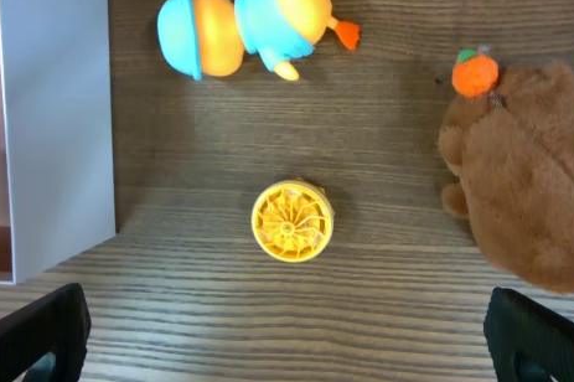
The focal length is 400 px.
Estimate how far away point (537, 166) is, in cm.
17.1
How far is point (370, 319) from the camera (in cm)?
27.2
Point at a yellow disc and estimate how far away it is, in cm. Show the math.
Location: (291, 210)
Edges: (292, 180), (292, 262)
Size in the image = 262 - 180 = 82 px
True size ~ 5.2 cm
Depth = focal length * true size / size in the image = 400 * 5.2 / 82 = 25.4 cm
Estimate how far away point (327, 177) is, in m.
0.268
